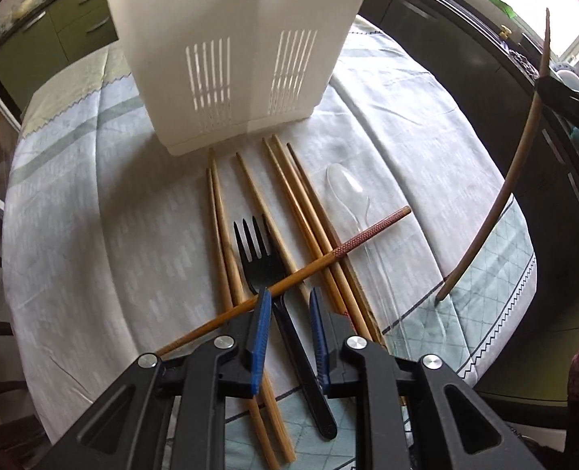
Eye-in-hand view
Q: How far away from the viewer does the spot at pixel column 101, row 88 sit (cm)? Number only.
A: 18.6
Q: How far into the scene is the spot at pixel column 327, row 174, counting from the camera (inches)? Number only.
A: 7.5
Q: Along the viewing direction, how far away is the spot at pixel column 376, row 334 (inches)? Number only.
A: 6.2
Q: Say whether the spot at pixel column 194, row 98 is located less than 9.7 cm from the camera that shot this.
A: No
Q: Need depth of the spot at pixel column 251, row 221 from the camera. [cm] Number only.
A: 17.0
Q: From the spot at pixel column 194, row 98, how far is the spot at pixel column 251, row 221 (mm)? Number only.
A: 91
